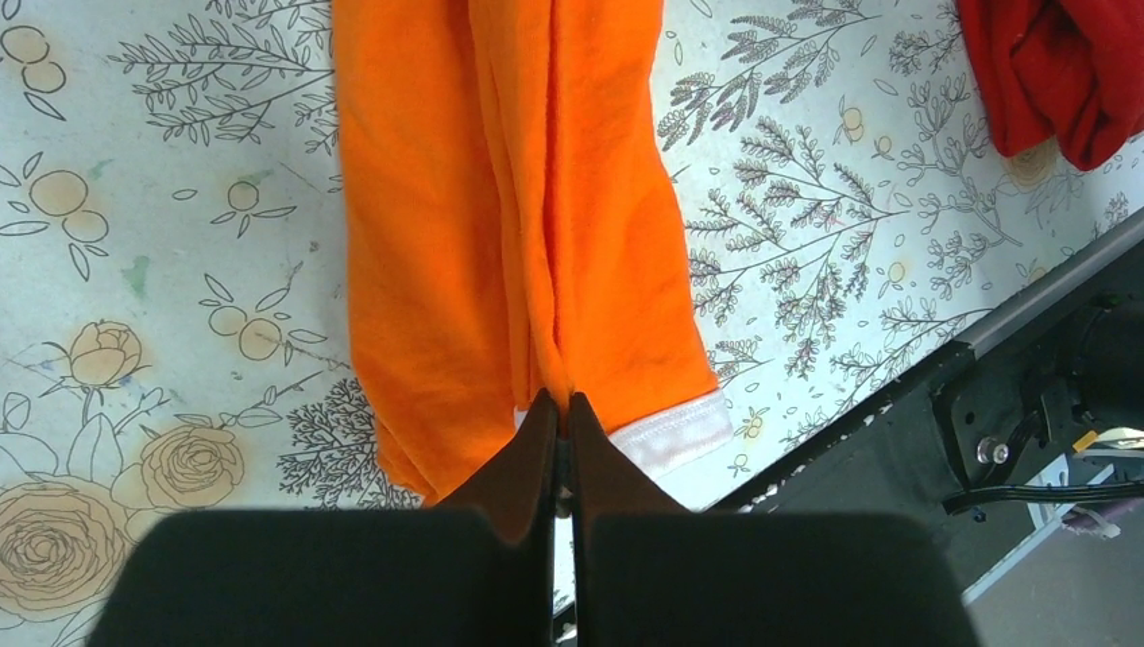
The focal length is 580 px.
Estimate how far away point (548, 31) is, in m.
0.17
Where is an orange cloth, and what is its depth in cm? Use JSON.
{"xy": [518, 255], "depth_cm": 17.6}
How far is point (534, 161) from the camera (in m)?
0.17
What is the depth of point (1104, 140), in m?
0.24
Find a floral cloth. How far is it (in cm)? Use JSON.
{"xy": [872, 229], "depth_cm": 24.6}
